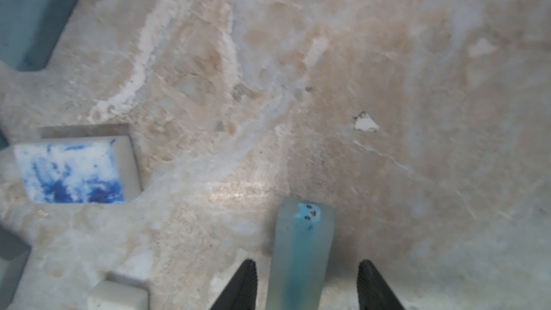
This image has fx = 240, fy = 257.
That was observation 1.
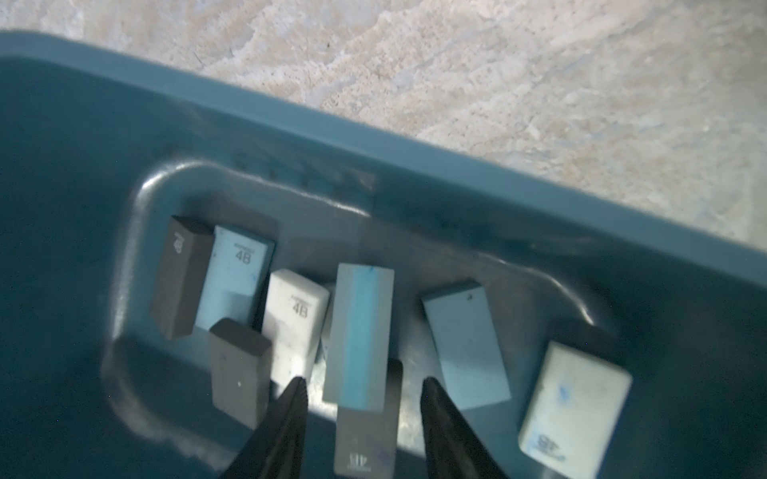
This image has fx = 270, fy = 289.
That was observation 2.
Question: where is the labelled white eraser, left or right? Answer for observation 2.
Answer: right

